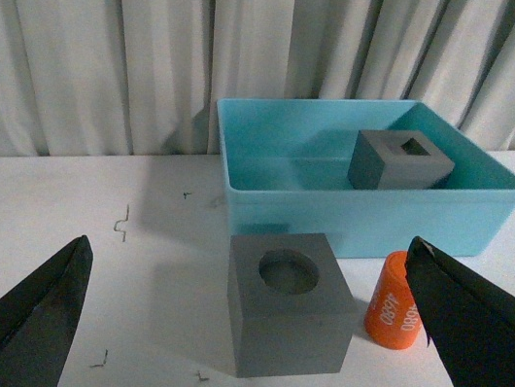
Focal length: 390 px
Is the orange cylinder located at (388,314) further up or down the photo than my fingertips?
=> down
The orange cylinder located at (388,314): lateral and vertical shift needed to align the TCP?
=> right by 14.9 cm / down by 21.3 cm
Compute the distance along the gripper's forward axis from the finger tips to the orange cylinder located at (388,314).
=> 14.3 cm
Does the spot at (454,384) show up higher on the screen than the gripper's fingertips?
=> no
